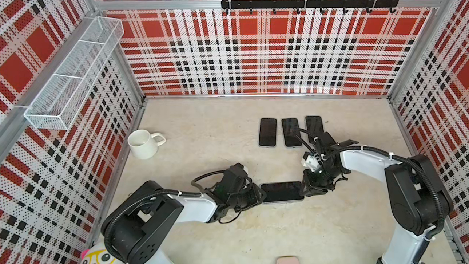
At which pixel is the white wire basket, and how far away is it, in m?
(55, 103), 0.697 m
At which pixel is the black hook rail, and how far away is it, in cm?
(368, 4), 89.8 cm
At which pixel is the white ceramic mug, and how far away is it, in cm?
(143, 144), 97.4 cm
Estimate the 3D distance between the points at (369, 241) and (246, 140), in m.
0.555
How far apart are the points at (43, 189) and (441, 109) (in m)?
1.274
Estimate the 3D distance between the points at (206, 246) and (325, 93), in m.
0.845
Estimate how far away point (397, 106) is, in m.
1.254
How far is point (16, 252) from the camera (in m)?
0.632
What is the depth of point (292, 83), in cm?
125.8
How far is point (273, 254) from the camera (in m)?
0.813
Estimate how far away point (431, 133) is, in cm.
101.2
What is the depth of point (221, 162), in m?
1.010
